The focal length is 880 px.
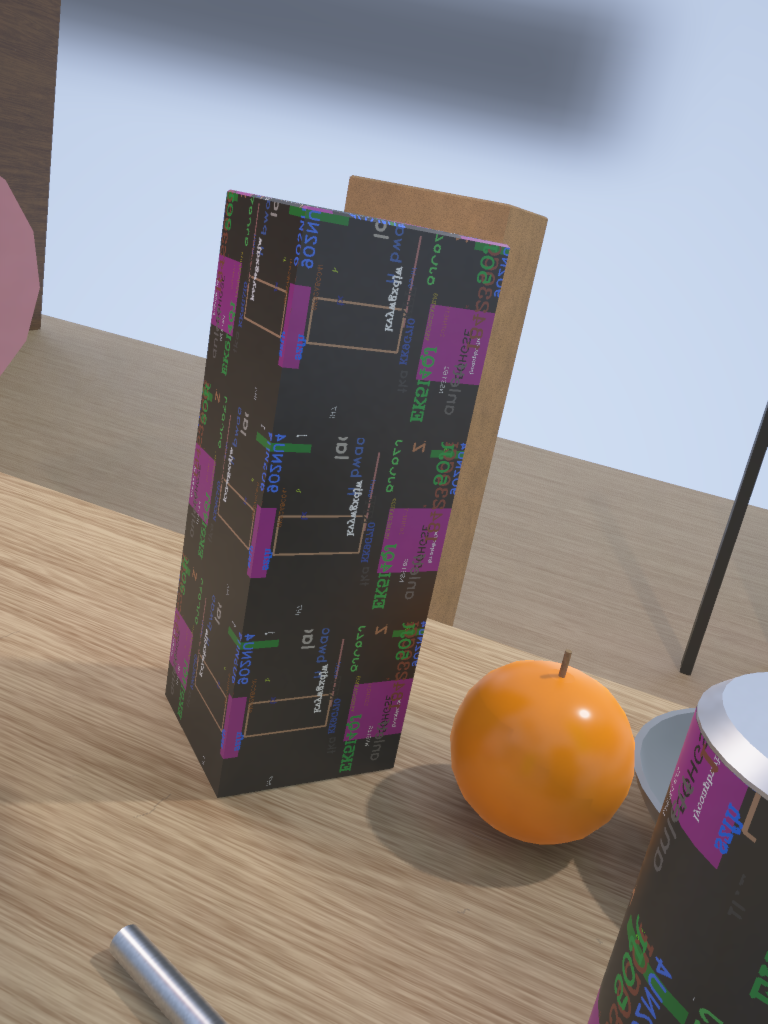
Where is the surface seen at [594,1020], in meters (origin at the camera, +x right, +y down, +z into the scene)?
(0.051, 0.123, 0.213)

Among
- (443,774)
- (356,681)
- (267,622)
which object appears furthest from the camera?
(443,774)

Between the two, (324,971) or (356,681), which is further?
(356,681)

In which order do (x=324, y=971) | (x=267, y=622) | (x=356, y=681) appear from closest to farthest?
(x=324, y=971) < (x=267, y=622) < (x=356, y=681)

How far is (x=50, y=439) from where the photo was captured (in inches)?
133.75

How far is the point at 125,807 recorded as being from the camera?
0.301 metres

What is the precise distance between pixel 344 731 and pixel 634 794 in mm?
129

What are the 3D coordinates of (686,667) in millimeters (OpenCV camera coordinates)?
(845, 434, 2463)

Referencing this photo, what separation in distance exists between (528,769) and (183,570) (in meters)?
0.151

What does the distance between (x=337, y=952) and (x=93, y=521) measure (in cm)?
34.0

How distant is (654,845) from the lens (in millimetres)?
197

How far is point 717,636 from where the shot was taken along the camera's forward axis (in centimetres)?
278.1

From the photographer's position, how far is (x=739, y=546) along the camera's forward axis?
3.781 m

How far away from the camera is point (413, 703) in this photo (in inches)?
15.81

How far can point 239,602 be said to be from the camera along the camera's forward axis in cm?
29.5

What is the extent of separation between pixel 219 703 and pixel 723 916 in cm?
18.7

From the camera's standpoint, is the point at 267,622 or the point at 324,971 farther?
the point at 267,622

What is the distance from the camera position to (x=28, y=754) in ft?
1.043

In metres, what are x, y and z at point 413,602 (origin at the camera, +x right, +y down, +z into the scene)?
(0.011, 0.033, 0.323)

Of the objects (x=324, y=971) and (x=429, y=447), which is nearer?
(x=324, y=971)

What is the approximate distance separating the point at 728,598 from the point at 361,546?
3101mm

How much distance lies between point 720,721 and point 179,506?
9.500 ft

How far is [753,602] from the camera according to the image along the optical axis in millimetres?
3143
